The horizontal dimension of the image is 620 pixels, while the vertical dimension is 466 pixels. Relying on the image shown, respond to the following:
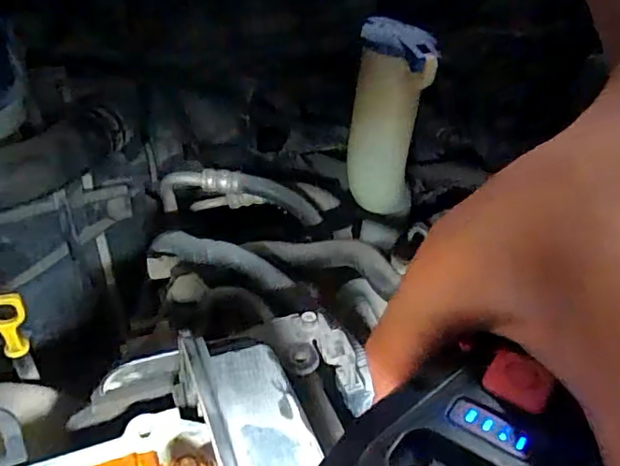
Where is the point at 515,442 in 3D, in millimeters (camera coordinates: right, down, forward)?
(47, 47, 125)

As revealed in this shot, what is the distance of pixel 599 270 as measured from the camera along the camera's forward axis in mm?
120

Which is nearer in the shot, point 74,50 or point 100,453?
point 100,453

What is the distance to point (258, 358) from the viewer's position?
10.94 inches

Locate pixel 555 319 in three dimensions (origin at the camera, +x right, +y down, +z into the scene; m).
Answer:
(0.055, 0.019, 0.122)

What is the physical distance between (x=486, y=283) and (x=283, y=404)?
0.14m

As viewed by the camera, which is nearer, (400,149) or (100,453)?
(100,453)

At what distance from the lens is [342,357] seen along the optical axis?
32.1cm

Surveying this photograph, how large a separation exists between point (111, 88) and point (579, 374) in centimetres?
48.3

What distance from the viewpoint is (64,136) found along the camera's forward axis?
427 millimetres

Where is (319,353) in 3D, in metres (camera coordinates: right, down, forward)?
(0.006, 0.070, 0.326)

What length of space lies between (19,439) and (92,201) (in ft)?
0.92

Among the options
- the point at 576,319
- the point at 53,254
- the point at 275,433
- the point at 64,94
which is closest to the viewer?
the point at 576,319

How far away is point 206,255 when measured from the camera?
1.463 feet

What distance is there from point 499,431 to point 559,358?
2.3cm

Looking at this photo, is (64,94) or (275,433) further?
(64,94)

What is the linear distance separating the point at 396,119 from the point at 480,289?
0.913ft

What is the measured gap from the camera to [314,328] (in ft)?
1.10

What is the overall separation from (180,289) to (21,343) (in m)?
0.11

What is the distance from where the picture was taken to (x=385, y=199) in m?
0.45

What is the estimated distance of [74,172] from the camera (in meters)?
0.43

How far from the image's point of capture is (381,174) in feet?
1.40

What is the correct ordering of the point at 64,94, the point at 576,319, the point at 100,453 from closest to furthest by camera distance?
the point at 576,319 → the point at 100,453 → the point at 64,94
